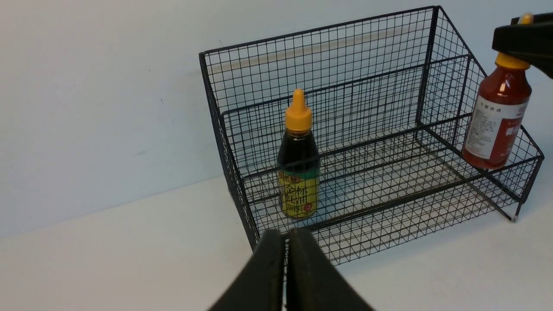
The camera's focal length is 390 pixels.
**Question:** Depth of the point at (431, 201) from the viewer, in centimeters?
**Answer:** About 59.8 cm

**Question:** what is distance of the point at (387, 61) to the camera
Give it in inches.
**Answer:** About 25.8 in

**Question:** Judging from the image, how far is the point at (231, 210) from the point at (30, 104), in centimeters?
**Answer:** About 30.7 cm

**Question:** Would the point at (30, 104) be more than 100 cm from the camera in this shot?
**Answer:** No

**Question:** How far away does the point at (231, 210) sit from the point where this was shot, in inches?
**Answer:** About 24.1 in

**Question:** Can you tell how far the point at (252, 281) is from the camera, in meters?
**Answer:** About 0.084 m

